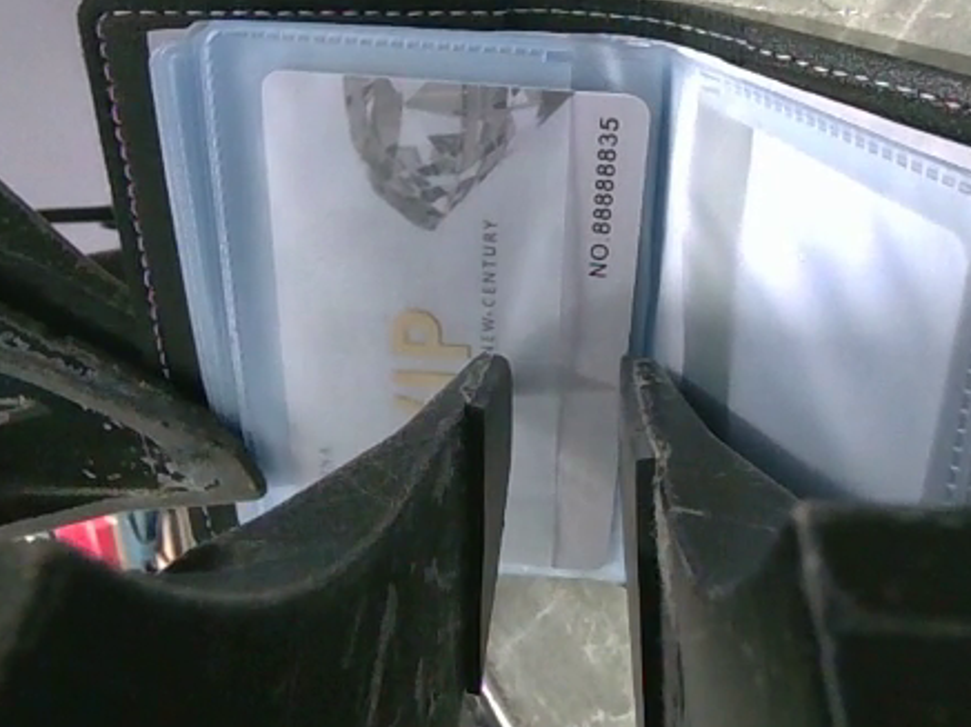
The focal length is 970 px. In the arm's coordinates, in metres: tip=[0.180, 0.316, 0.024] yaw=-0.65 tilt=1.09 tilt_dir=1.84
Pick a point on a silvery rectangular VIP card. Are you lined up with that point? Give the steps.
Silvery rectangular VIP card: pixel (449, 190)
Spot straight below the gripper: (564, 378)
Error right in the image ≈ -0.002 m
Error up in the image ≈ 0.032 m
Image right, in the arm's axes = (cos(yaw), sin(yaw)) = (cos(-0.65), sin(-0.65)) = (0.796, -0.605)
Image up, in the arm's axes = (-sin(yaw), cos(yaw)) = (0.605, 0.796)
Move = error right × image right + error up × image up = -0.002 × (0.796, -0.605) + 0.032 × (0.605, 0.796) = (0.018, 0.027) m
Goal = tip + move = (0.180, 0.316) + (0.018, 0.027) = (0.198, 0.343) m
Length of the move = √(0.018² + 0.027²) = 0.032 m
Lined up (within 0.02 m)? 0.032 ≥ 0.02, so no
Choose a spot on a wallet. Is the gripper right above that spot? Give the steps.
Wallet: pixel (547, 178)
Spot straight below the gripper: (564, 378)
Error right in the image ≈ 0.007 m
Error up in the image ≈ 0.034 m
Image right, in the arm's axes = (cos(yaw), sin(yaw)) = (cos(-0.65), sin(-0.65)) = (0.796, -0.605)
Image up, in the arm's axes = (-sin(yaw), cos(yaw)) = (0.605, 0.796)
Move = error right × image right + error up × image up = 0.007 × (0.796, -0.605) + 0.034 × (0.605, 0.796) = (0.026, 0.023) m
Goal = tip + move = (0.180, 0.316) + (0.026, 0.023) = (0.206, 0.339) m
Length of the move = √(0.026² + 0.023²) = 0.035 m
Lined up (within 0.02 m)? 0.035 ≥ 0.02, so no
